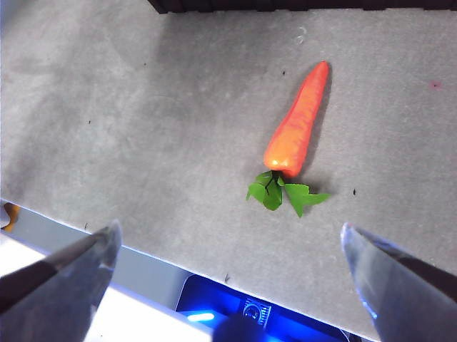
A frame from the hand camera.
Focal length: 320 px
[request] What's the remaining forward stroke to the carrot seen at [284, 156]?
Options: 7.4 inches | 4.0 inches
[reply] 7.4 inches
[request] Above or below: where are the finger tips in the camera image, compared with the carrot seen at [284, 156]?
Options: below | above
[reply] below
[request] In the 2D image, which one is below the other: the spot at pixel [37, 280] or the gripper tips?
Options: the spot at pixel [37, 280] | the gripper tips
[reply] the spot at pixel [37, 280]
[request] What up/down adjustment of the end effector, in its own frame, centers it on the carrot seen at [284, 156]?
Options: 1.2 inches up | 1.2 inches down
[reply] 1.2 inches down
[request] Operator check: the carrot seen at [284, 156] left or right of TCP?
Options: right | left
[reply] right
